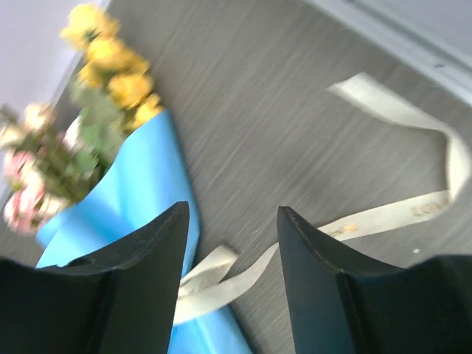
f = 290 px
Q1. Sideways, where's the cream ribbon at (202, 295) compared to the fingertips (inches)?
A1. About 1.5 inches to the left, I think.

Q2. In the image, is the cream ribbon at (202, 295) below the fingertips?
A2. Yes.

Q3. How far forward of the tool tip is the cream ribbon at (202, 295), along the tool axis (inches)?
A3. Roughly 1.1 inches.

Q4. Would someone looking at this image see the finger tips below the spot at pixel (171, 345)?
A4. No.

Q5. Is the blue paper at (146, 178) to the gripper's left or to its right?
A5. The blue paper? left.

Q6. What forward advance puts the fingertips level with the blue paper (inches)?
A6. Approximately 5.3 inches.

